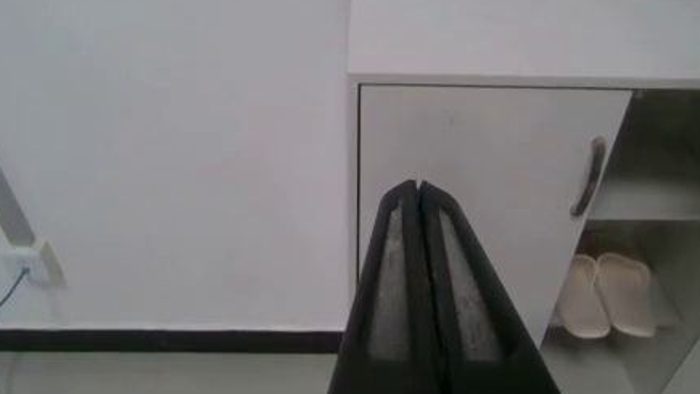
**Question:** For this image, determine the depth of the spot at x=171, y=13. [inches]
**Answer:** 26.2 inches

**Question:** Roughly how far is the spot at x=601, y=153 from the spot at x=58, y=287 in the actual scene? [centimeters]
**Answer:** 92.0 centimeters

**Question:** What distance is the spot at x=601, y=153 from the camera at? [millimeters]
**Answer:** 461 millimeters

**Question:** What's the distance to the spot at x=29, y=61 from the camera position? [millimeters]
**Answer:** 708 millimeters

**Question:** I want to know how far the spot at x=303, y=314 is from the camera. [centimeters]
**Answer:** 100.4 centimeters

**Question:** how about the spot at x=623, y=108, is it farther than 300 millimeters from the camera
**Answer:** Yes

